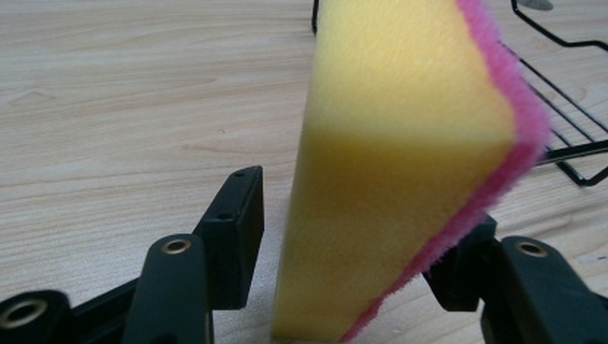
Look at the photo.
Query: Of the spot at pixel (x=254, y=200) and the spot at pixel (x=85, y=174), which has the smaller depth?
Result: the spot at pixel (x=254, y=200)
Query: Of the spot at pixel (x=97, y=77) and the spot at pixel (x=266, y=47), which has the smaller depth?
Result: the spot at pixel (x=97, y=77)
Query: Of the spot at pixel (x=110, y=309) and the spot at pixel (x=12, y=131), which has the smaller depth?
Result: the spot at pixel (x=110, y=309)
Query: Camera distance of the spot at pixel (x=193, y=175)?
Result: 16.1 cm
